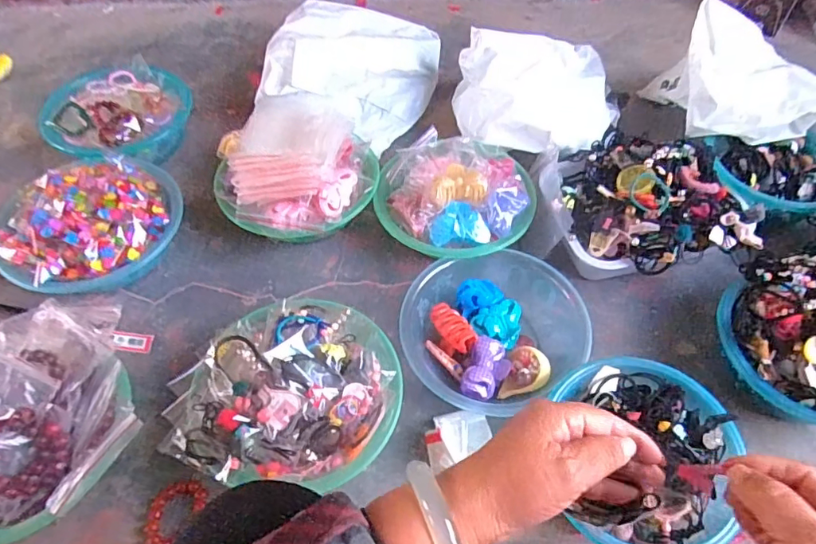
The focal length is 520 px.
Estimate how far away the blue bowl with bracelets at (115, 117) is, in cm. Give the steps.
Endpoints: (40, 111), (192, 111)
Real size ≈ 25.1 cm
Apparent size = 192 − 40 = 152 px
Depth = focal length × real size ÷ apparent size = 520 × 25.1 ÷ 152 = 85.9 cm
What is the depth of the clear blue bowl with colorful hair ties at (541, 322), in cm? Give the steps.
Endpoints: (398, 333), (592, 333)
Real size ≈ 26.0 cm
Apparent size = 592 − 398 = 194 px
Depth = focal length × real size ÷ apparent size = 520 × 26.0 ÷ 194 = 69.7 cm
